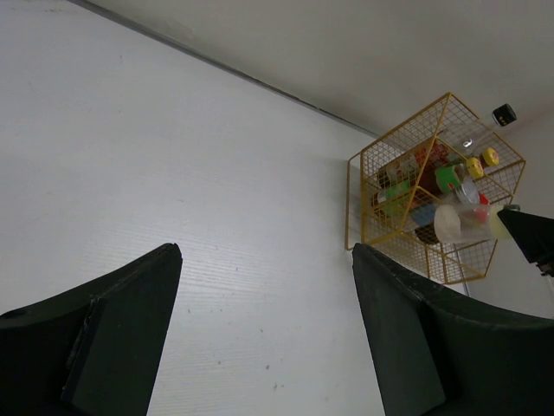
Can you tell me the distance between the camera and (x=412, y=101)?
77.0cm

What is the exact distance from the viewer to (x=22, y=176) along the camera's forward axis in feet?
1.19

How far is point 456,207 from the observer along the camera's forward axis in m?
0.55

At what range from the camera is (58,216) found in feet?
1.21

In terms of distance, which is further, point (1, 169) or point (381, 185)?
point (381, 185)

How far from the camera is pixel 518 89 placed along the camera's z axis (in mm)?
763

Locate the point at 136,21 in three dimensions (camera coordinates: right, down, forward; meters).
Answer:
(-0.227, -0.304, 0.532)

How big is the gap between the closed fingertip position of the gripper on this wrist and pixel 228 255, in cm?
33.5

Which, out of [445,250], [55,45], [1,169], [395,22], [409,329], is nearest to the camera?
[409,329]

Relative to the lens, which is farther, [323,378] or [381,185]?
[381,185]

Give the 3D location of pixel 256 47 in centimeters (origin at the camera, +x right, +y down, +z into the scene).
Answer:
(-4.0, -29.3, 59.7)

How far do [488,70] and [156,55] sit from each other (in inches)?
25.88

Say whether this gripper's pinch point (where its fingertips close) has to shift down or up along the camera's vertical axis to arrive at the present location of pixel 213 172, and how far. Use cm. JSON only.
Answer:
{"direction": "up", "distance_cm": 7.6}

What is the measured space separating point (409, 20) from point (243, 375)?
2.030 feet

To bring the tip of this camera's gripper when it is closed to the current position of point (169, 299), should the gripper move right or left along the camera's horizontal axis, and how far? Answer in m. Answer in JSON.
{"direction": "left", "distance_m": 0.037}

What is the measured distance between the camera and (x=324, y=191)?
2.103 feet

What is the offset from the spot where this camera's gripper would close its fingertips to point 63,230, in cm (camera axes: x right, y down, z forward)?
(-22.9, 0.3, 21.7)

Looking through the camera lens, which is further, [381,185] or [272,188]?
[381,185]

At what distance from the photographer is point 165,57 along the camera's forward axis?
1.758ft

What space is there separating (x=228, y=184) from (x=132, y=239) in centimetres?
16.8

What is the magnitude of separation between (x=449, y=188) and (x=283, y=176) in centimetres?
27.6

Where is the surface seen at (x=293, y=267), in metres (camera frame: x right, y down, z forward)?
(0.023, 0.086, 0.535)

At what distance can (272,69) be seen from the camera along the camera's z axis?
0.65 metres

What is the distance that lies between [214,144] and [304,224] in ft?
0.65

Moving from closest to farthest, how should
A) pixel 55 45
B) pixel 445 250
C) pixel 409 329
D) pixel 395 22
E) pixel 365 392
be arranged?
pixel 409 329, pixel 55 45, pixel 365 392, pixel 395 22, pixel 445 250

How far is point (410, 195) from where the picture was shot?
551 millimetres

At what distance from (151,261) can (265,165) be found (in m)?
0.47
